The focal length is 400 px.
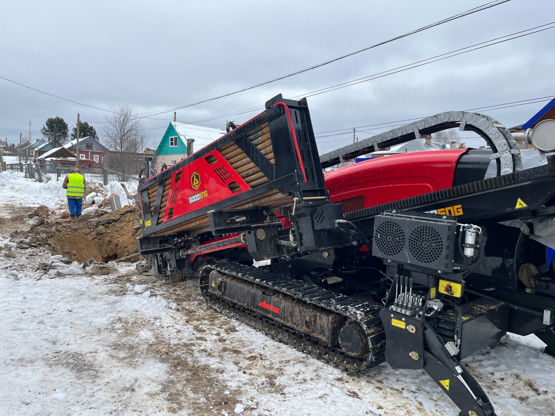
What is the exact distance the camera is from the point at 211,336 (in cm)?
420

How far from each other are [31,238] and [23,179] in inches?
659

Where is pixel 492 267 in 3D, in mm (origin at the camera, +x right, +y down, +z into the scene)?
(1847, 515, 3439)

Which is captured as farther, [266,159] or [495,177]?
[266,159]

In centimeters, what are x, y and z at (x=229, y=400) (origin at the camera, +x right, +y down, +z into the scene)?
(-35, 142, 296)

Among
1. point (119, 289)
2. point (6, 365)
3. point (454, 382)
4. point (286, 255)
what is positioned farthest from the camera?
point (119, 289)

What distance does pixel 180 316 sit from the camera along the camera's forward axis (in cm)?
482

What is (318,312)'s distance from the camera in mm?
3666

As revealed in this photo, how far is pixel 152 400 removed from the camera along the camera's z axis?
115 inches

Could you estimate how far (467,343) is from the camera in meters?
2.98

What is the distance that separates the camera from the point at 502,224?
3.30 meters

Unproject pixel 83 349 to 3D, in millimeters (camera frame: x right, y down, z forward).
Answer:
(-1812, 1321, 3736)

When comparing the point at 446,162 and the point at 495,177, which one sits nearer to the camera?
the point at 495,177

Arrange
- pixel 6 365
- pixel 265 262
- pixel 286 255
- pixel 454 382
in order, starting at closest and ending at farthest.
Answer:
1. pixel 454 382
2. pixel 6 365
3. pixel 286 255
4. pixel 265 262

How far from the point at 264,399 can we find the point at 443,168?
2.59 metres

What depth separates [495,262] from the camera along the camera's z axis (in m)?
3.41

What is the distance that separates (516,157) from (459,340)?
4.69 feet

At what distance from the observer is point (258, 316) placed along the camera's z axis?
176 inches

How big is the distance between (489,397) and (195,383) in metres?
2.29

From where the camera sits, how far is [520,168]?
300 centimetres

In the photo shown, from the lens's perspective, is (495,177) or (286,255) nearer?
(495,177)

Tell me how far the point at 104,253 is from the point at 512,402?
770 centimetres

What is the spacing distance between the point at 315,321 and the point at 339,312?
334 mm
